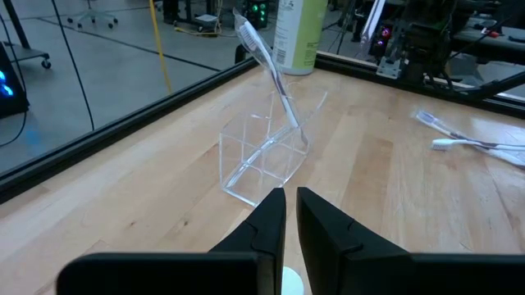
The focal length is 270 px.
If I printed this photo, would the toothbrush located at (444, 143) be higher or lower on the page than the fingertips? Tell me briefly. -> The toothbrush located at (444, 143) is higher in the photo.
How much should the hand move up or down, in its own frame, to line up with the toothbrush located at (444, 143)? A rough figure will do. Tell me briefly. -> Move the gripper 8 cm down.
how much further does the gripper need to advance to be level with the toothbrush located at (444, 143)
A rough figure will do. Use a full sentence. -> The forward offset of the toothbrush located at (444, 143) from the gripper's fingertips along the gripper's pointing direction is 32 cm.
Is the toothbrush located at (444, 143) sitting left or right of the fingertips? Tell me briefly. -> The toothbrush located at (444, 143) lies to the gripper's right.
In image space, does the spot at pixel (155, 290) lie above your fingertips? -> No.
